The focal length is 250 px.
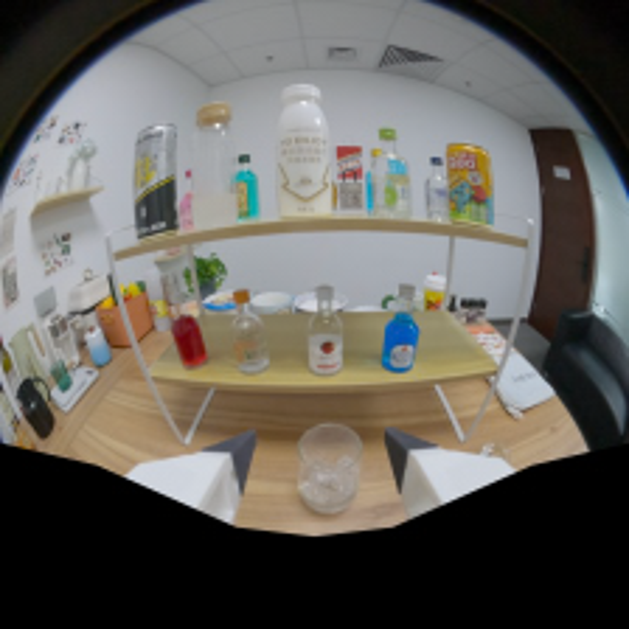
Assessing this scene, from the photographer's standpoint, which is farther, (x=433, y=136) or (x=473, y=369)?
(x=433, y=136)

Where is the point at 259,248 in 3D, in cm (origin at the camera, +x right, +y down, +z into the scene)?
(-46.8, -57.9, 200.5)

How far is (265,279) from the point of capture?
6.938 ft

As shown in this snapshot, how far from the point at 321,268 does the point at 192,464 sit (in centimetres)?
204.3

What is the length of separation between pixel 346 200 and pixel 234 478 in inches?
79.60

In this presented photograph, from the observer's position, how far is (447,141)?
150.4 centimetres

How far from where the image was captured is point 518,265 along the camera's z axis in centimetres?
191.4

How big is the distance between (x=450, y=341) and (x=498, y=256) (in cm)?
237.4

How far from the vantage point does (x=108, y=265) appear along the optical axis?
825 millimetres

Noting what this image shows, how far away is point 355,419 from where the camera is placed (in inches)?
15.82

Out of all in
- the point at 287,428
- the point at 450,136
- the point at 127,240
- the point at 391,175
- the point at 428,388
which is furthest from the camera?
the point at 450,136

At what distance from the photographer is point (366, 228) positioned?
191 millimetres

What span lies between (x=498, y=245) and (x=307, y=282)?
6.438ft

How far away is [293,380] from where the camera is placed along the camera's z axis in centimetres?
26.8

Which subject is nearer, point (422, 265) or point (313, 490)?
point (313, 490)

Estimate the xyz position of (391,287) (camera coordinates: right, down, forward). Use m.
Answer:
(0.688, -0.254, 2.110)

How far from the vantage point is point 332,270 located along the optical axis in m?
2.071
